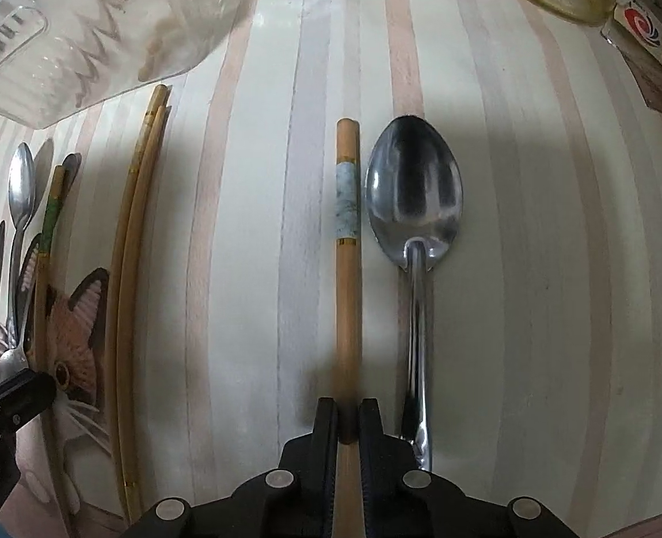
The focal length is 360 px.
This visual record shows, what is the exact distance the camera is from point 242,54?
0.494ft

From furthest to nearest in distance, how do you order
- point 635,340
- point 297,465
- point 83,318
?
point 83,318, point 635,340, point 297,465

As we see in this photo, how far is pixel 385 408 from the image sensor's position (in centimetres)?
11.7

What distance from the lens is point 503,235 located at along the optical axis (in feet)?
0.39

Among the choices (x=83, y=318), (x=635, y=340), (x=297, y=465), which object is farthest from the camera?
(x=83, y=318)

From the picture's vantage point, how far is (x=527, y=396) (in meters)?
0.11

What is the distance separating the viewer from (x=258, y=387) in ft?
0.41

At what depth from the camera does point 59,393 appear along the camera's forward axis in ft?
0.45

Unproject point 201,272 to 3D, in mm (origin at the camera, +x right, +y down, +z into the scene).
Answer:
(-51, 0, 135)

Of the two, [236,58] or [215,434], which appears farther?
[236,58]

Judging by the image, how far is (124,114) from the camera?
0.520 ft

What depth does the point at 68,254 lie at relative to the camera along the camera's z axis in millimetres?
148

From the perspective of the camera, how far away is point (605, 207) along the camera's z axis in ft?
0.38

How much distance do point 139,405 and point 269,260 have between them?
86 mm

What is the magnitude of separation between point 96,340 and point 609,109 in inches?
10.65

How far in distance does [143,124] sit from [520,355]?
199mm

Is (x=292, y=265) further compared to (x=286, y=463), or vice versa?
(x=292, y=265)

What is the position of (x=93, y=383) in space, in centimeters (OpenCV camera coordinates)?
(-11.3, 4.9, 13.3)

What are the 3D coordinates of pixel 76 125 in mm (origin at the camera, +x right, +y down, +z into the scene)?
(-157, -95, 164)

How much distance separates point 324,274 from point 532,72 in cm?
13.7

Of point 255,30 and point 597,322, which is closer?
point 597,322

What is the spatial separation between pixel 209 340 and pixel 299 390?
0.04 metres

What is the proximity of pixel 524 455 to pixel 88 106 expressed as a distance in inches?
11.39
